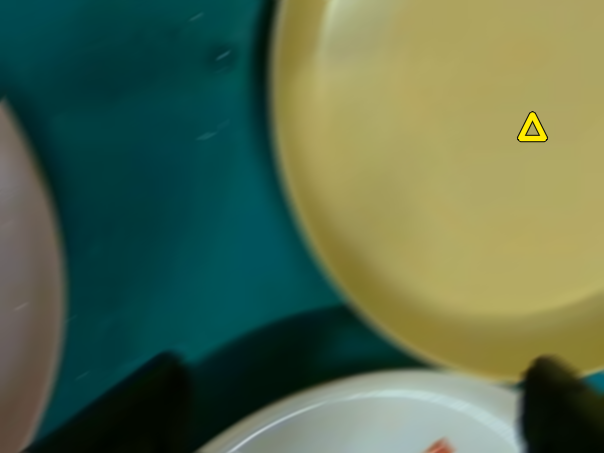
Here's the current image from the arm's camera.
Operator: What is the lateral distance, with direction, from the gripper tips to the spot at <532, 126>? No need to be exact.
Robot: right by 6 cm
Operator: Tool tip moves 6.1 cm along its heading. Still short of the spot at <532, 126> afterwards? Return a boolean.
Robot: true
